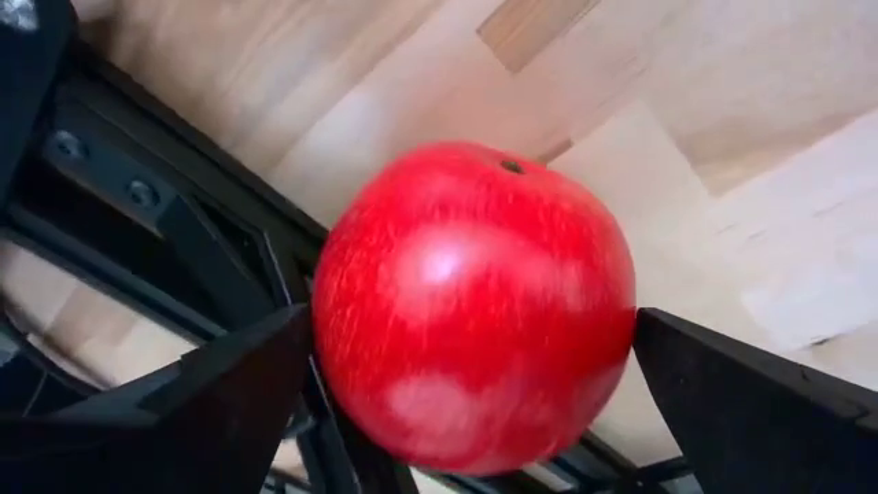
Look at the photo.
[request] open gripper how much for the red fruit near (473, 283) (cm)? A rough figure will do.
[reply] 8 centimeters
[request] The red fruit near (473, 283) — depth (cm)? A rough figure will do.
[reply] 9 centimeters
